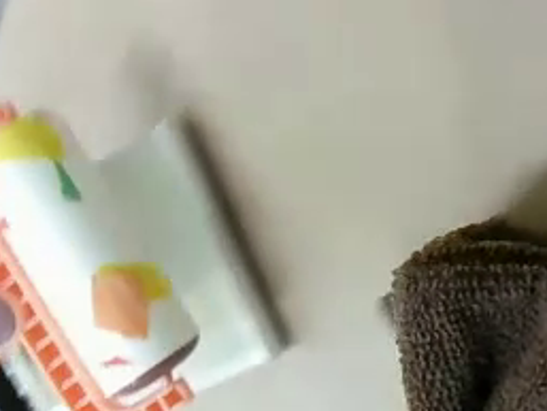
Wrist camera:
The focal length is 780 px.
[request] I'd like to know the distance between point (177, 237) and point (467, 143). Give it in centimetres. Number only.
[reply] 14.3
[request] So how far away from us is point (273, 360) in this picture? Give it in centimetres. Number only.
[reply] 33.7
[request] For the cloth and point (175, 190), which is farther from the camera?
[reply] point (175, 190)
